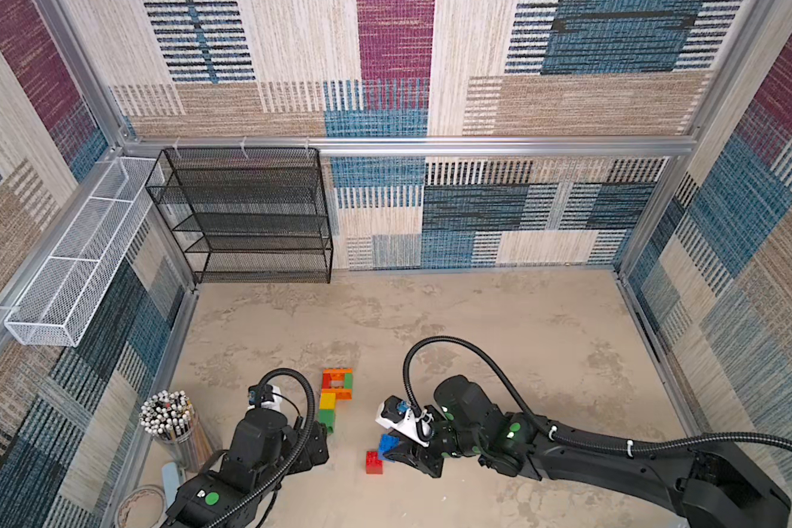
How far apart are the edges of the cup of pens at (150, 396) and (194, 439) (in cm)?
10.6
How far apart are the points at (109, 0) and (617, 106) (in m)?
0.95
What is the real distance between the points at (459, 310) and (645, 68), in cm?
62.7
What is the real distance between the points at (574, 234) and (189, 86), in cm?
96.2
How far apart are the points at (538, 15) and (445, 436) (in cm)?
73.5
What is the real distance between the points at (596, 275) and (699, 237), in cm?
27.8
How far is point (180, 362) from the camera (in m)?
1.07
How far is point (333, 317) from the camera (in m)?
1.15
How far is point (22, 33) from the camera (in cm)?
71.3
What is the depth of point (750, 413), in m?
0.85
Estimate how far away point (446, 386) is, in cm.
67.0
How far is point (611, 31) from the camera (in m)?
0.82
